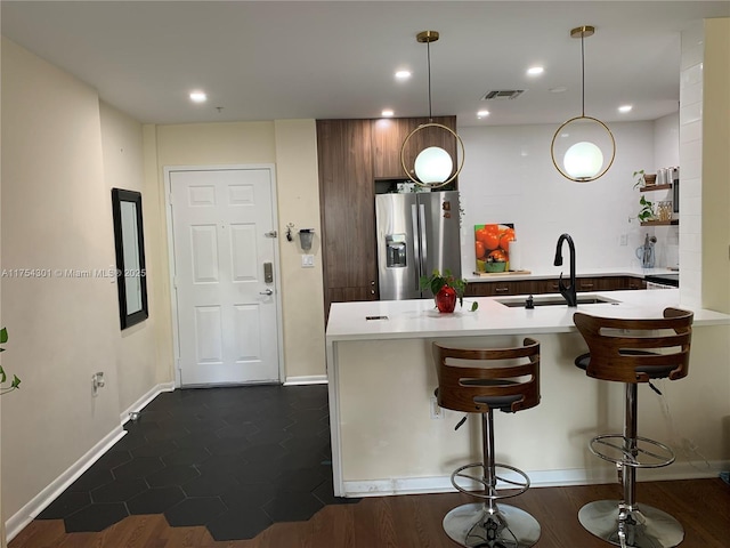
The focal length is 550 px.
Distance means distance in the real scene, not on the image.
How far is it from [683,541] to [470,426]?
1128 mm

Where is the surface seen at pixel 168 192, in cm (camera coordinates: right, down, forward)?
(-191, -79, 538)

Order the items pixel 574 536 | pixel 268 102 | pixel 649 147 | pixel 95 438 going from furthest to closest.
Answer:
pixel 649 147
pixel 268 102
pixel 95 438
pixel 574 536

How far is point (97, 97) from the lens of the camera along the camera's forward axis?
13.4 ft

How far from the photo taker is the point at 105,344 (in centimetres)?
404

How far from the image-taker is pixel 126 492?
3.28 meters

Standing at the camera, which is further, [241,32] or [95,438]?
[95,438]

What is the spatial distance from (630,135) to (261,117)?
4009 millimetres

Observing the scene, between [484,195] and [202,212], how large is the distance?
9.85 feet

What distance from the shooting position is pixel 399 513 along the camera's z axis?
2.94m

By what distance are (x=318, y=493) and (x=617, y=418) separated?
5.84 ft

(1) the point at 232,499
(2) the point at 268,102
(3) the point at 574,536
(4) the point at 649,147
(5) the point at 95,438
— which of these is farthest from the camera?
(4) the point at 649,147

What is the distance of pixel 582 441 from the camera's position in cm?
321

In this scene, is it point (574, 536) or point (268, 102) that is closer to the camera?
point (574, 536)

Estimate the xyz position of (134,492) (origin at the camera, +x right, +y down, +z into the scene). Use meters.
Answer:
(-1.37, 1.29, 3.28)

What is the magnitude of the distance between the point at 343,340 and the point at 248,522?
106cm

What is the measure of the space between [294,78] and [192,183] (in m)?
1.92

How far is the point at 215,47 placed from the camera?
3.28m

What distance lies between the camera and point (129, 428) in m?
4.39

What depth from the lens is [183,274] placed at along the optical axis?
17.9 feet

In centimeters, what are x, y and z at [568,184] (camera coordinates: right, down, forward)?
(226, -99, 614)

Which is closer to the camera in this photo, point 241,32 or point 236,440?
point 241,32

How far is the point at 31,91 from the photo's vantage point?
3221 mm
